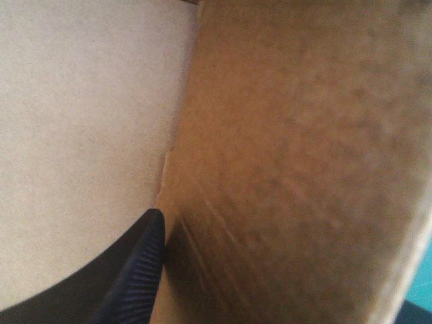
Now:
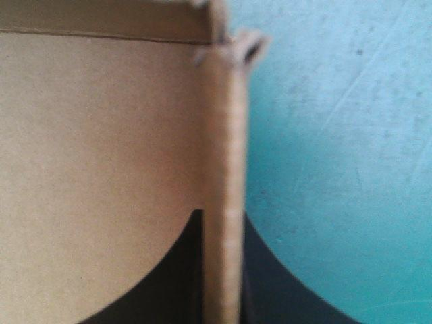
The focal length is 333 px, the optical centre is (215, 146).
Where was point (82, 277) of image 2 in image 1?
hidden
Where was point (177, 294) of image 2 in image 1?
on the gripper
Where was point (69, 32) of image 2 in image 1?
out of view
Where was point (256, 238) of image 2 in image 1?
on the gripper
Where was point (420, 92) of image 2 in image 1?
out of view
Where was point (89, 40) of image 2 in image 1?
out of view
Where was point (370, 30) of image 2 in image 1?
out of view
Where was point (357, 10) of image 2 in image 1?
out of view
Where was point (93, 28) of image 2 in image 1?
out of view
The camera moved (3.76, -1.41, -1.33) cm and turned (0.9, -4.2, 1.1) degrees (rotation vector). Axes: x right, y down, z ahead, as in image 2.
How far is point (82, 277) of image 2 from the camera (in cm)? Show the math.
Same point in image 1: hidden, so can't triangulate
Estimated depth ≈ 17.4 cm
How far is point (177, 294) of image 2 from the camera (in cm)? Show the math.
Same point in image 1: it moves with the camera, so can't triangulate
Estimated depth ≈ 6.9 cm
